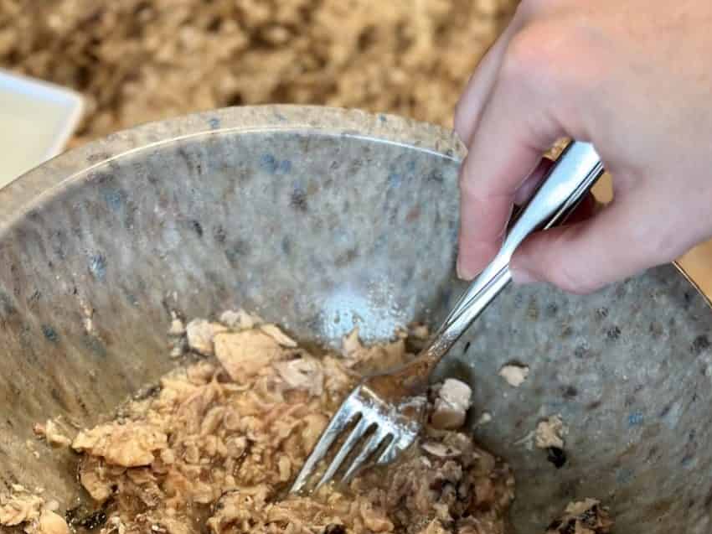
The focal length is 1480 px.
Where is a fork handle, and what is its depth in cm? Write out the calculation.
Pixel: (498, 272)
Opposite edges: (405, 386), (594, 147)
Size in the image = sqrt((594 - 405)**2 + (386 - 147)**2) = 305 px
True size ~ 9.1 cm
Depth = focal length * true size / size in the image = 1480 * 9.1 / 305 = 44.2 cm
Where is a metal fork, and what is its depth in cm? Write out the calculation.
Pixel: (406, 386)
Opposite edges: (301, 489), (594, 149)
Size in the image = sqrt((594 - 301)**2 + (489 - 149)**2) = 449 px
True size ~ 15.1 cm
Depth = focal length * true size / size in the image = 1480 * 15.1 / 449 = 49.8 cm
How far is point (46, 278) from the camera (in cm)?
47.4
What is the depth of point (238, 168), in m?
0.498
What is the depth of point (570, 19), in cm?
39.0
